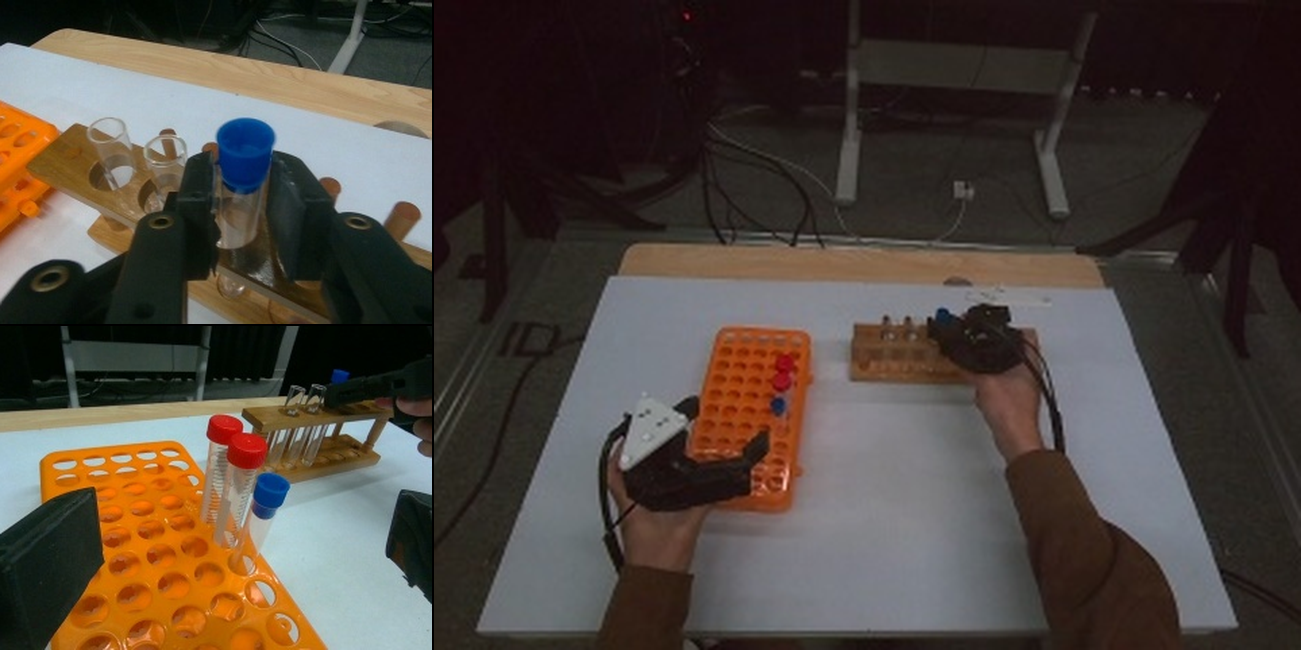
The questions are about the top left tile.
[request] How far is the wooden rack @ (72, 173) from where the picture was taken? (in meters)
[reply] approximately 0.135 m
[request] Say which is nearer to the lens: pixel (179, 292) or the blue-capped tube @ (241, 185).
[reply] pixel (179, 292)
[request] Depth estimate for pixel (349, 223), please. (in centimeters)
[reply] approximately 7.0 cm
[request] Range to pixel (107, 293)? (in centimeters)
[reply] approximately 6.2 cm
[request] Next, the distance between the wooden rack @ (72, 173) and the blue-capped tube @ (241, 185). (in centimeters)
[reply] approximately 9.6 cm
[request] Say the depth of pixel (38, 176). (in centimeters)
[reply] approximately 14.0 cm
